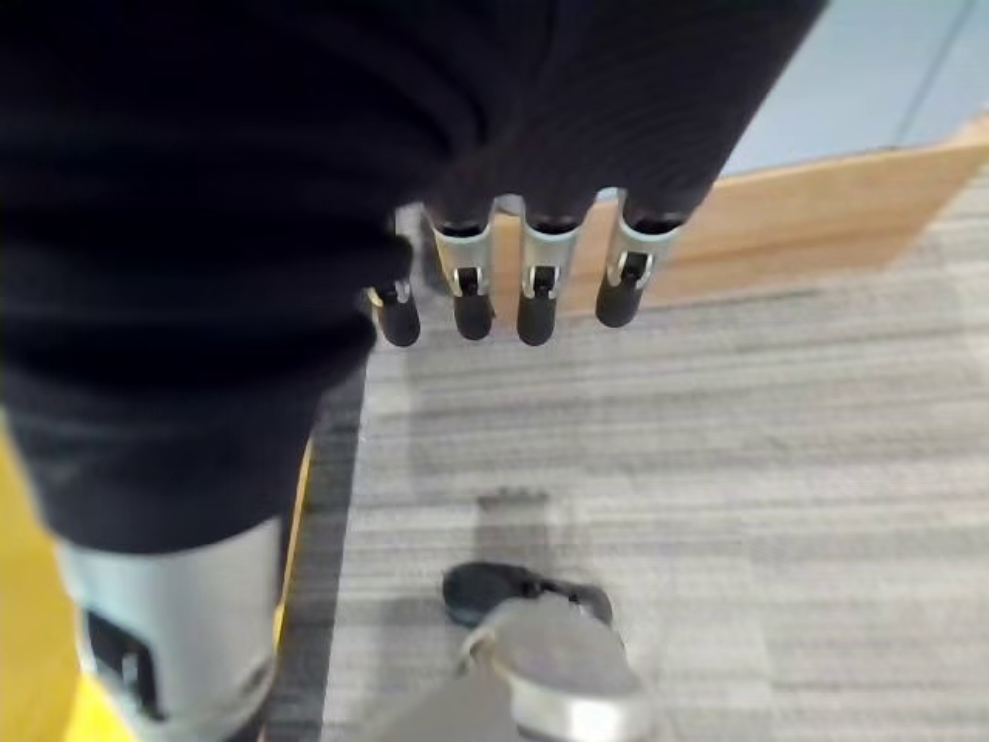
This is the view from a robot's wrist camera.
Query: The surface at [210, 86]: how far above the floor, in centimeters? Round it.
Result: 56 cm
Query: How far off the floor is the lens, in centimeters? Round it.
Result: 59 cm
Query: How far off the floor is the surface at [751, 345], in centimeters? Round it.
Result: 0 cm
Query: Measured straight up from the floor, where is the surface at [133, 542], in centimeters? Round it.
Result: 53 cm
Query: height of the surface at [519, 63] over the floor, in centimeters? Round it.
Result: 54 cm
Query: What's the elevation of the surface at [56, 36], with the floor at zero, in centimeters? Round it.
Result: 57 cm
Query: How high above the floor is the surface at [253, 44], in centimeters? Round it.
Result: 56 cm
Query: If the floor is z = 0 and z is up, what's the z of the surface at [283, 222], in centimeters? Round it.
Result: 55 cm
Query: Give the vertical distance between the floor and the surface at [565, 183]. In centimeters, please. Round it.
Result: 51 cm
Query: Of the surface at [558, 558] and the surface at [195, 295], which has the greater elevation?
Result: The surface at [195, 295]
